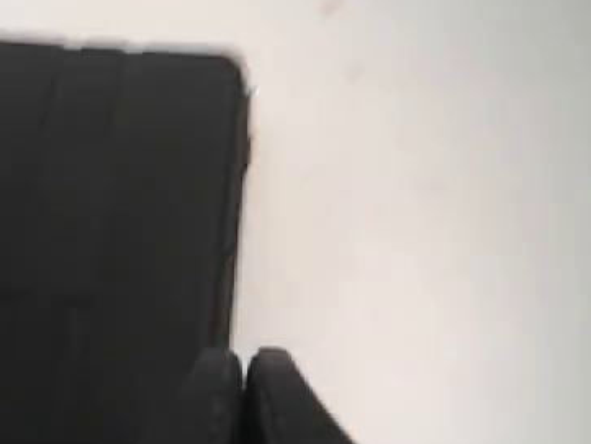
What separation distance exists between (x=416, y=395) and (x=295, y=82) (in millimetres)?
239

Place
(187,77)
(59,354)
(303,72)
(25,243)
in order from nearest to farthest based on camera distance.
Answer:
(59,354) < (25,243) < (187,77) < (303,72)

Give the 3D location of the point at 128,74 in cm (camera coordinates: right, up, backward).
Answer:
(-10.1, 9.0, -48.4)

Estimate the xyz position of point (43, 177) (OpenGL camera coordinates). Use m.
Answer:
(-0.139, 0.024, -0.437)

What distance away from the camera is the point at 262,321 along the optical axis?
1.531 feet

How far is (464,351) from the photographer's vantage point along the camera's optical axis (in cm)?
46.4

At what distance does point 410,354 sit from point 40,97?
0.866ft

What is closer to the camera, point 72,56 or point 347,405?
point 347,405

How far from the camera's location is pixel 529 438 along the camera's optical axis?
438 mm

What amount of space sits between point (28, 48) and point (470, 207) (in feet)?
0.967

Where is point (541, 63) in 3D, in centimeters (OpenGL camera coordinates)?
(17.4, 11.3, -59.4)

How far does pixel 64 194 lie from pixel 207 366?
34.2cm

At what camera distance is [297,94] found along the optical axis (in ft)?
1.860

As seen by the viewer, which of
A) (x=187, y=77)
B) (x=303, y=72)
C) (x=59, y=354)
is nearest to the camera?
(x=59, y=354)

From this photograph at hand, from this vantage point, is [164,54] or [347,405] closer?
[347,405]

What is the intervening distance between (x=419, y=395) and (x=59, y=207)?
0.724 ft

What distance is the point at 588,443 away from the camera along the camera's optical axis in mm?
438

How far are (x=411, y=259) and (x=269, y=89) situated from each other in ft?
0.534

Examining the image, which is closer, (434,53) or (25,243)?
(25,243)

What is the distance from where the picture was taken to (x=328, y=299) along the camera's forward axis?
1.564ft

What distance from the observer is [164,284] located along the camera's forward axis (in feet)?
1.311

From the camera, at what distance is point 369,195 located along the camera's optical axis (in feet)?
1.707

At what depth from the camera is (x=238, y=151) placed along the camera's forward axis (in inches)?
18.26
